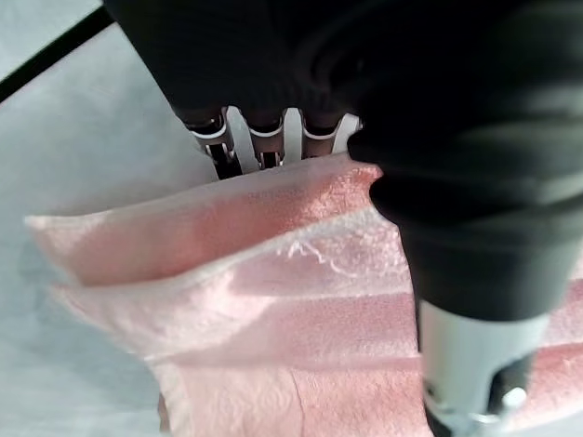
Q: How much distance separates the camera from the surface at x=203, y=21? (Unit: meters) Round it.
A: Around 0.07 m.
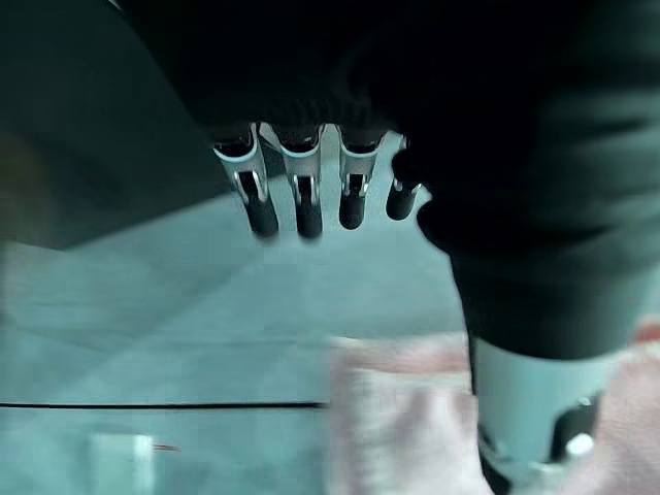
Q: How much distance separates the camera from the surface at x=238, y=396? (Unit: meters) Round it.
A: Around 0.33 m.
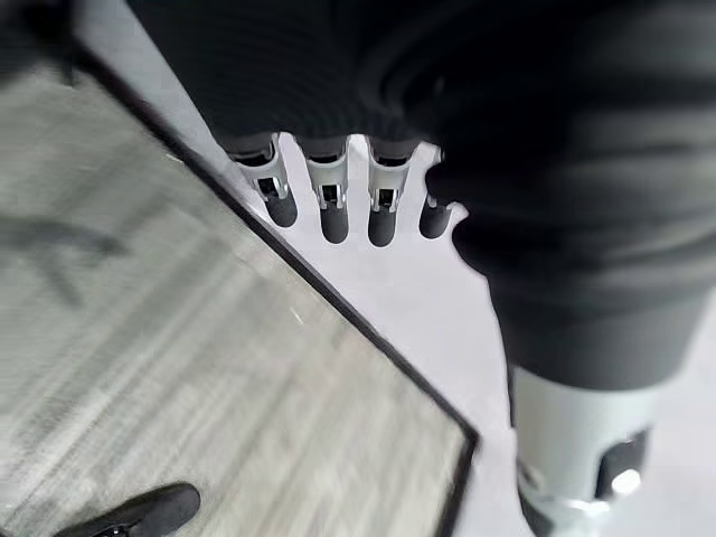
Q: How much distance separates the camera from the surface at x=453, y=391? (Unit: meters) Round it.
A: Around 0.92 m.
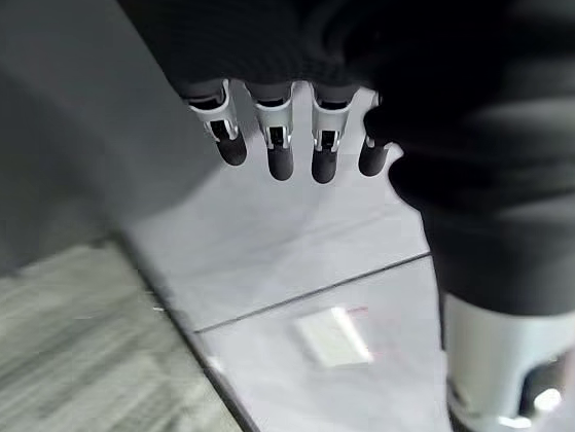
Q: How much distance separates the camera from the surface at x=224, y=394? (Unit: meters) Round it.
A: Around 0.69 m.
